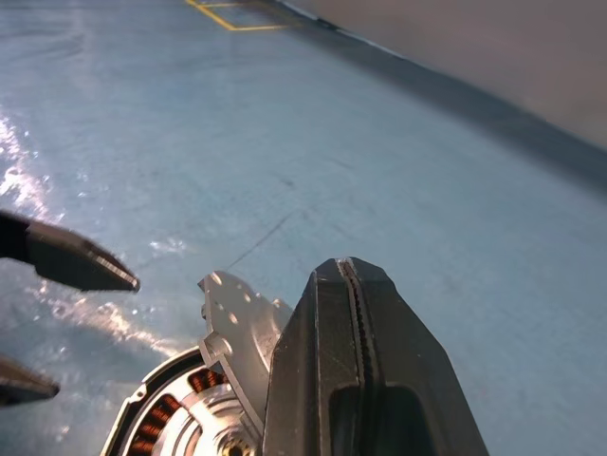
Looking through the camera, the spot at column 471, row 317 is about 25.2 centimeters away.
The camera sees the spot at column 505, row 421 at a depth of 20.2 centimeters.
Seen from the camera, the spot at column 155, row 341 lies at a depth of 21.7 centimeters.
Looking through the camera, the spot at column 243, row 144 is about 39.9 centimeters away.
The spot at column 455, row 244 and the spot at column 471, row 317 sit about 7.3 centimeters from each other.
